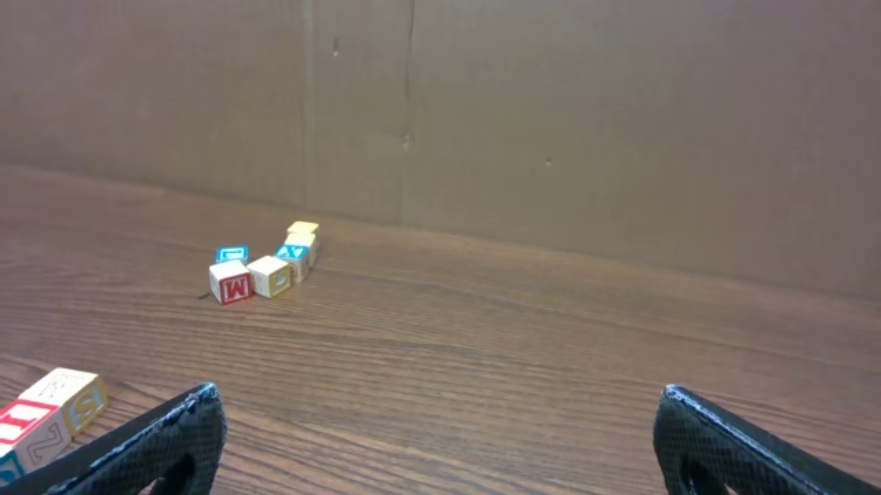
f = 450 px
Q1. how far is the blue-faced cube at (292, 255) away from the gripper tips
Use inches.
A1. 16.4 inches

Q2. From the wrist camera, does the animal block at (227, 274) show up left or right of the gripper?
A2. left

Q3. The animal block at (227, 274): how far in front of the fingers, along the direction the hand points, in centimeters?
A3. 30.7 centimeters

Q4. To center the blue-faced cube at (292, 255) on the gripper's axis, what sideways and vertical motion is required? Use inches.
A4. left: 6.2 inches, then down: 5.4 inches

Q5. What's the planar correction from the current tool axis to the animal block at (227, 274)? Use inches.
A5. left: 8.0 inches, then down: 5.2 inches

